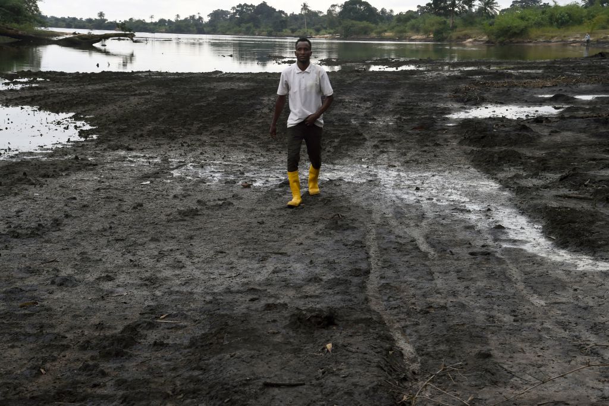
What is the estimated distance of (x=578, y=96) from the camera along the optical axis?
1659 cm

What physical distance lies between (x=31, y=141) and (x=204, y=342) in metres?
8.16

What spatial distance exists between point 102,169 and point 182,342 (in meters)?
5.50

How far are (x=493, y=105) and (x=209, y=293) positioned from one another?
1246 cm

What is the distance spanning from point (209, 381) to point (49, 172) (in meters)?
5.98

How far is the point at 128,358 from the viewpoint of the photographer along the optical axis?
3.64m

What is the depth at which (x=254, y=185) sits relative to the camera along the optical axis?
316 inches

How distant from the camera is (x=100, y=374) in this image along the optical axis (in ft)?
11.3

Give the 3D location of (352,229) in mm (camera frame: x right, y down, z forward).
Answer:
(488, 270, 6137)

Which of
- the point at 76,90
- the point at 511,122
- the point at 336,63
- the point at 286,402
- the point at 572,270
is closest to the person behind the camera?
the point at 286,402

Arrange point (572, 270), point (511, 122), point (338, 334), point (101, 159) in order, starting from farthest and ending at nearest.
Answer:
point (511, 122) > point (101, 159) > point (572, 270) > point (338, 334)

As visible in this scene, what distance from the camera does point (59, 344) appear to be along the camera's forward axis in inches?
149

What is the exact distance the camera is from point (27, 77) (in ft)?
73.0

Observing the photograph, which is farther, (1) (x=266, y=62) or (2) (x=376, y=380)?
(1) (x=266, y=62)

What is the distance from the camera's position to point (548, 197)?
7090 millimetres

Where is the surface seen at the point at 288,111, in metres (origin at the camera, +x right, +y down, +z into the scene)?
(-0.38, -2.21, 14.57)

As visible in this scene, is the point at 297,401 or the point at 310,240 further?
the point at 310,240

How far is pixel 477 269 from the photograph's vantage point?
502 cm

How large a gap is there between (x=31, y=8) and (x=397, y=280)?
58460mm

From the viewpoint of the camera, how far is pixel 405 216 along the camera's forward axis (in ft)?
21.6

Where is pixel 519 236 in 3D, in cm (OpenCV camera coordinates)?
(209, 33, 585)

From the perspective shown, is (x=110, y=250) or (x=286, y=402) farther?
(x=110, y=250)

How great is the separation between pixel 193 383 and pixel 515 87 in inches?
692
